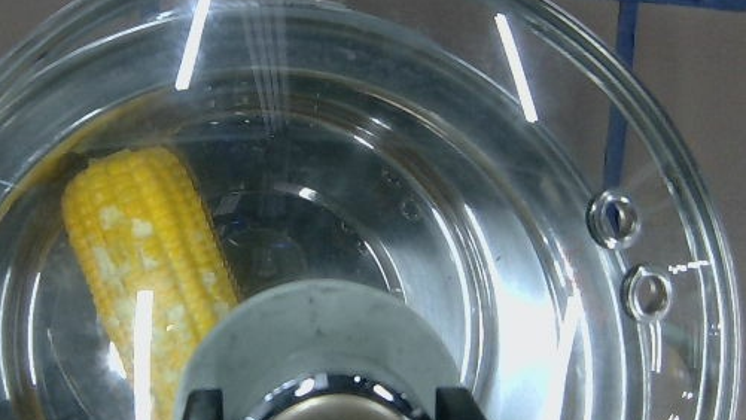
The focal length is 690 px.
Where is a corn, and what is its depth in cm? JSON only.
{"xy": [136, 221], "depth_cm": 23.9}
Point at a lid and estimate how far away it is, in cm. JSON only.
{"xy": [398, 58], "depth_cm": 22.1}
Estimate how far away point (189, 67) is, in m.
0.220
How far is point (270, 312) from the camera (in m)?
0.161
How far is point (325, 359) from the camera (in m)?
0.146
